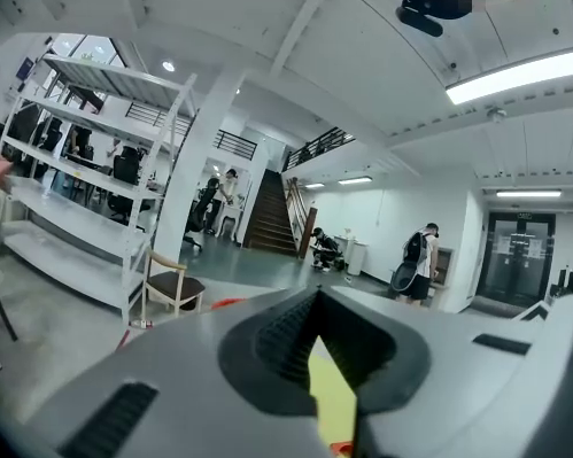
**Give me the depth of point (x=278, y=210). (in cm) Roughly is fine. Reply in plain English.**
Point (x=278, y=210) has a depth from the camera of 402 centimetres.

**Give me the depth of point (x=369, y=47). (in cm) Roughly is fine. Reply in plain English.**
Point (x=369, y=47) has a depth from the camera of 91 centimetres.

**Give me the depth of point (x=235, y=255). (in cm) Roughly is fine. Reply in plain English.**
Point (x=235, y=255) has a depth from the camera of 289 centimetres.

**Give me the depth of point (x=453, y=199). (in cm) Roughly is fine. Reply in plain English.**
Point (x=453, y=199) has a depth from the camera of 203 centimetres.

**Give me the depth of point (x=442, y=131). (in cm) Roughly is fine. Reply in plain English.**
Point (x=442, y=131) has a depth from the camera of 134 centimetres.

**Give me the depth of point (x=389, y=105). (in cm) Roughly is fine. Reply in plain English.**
Point (x=389, y=105) has a depth from the camera of 152 centimetres.

